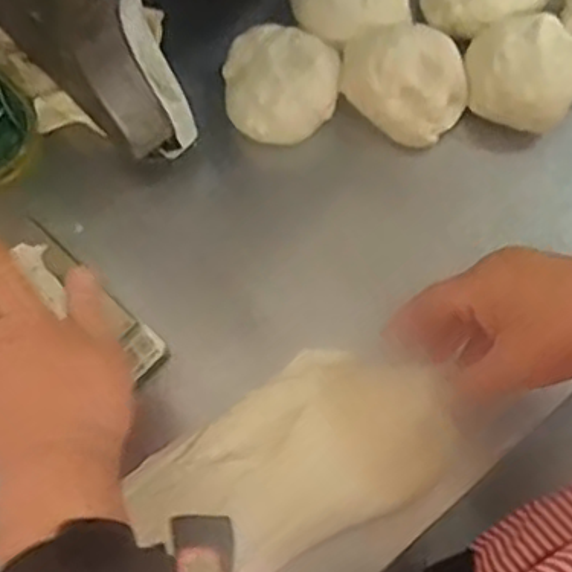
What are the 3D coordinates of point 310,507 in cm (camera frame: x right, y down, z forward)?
(1.4, 12.3, 45.9)

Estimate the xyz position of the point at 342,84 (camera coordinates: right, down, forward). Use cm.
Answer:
(3.6, -12.3, 56.3)

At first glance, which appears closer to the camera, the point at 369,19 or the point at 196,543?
the point at 196,543

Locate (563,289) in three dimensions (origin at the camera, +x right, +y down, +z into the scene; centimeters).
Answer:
(12.9, 0.3, 39.8)

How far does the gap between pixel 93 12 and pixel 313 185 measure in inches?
7.54

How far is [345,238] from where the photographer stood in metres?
0.617

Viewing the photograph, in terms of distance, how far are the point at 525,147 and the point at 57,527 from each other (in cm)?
38.7

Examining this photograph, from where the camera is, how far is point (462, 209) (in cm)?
57.4

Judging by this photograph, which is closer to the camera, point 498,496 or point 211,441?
point 211,441

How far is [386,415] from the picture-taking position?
468 mm

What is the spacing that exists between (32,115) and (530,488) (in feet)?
3.035

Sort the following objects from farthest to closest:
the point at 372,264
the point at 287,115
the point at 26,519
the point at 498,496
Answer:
1. the point at 498,496
2. the point at 372,264
3. the point at 287,115
4. the point at 26,519

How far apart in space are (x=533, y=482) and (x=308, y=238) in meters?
0.765

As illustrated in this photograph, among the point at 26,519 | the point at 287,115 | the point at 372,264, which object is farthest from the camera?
the point at 372,264

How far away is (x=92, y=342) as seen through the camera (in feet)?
1.365

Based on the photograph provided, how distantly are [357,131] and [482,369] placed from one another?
0.221m

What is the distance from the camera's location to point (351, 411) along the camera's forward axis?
0.471m

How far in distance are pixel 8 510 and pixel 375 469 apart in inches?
7.82

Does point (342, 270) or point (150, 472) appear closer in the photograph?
point (150, 472)

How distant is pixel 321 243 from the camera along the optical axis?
0.622 metres

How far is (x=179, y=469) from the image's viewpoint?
459 millimetres

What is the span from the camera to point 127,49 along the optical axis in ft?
1.611

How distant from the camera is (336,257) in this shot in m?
0.624
